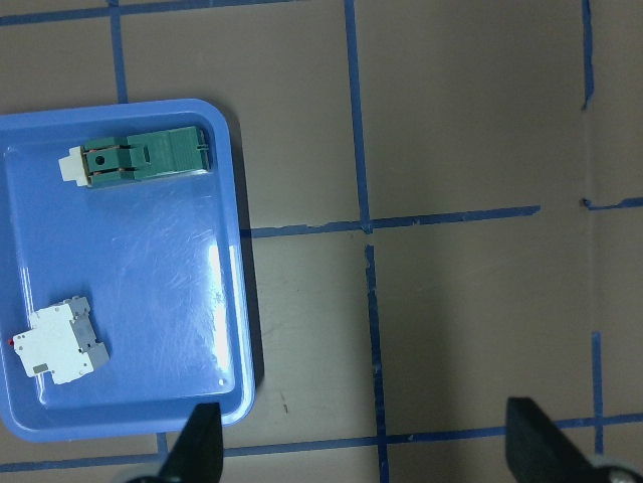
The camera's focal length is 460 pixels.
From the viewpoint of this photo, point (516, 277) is 50 cm away.
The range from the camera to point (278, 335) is 50 cm.
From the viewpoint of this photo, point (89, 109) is 45 cm away.
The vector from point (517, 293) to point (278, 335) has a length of 26 cm.
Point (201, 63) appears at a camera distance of 47 cm.
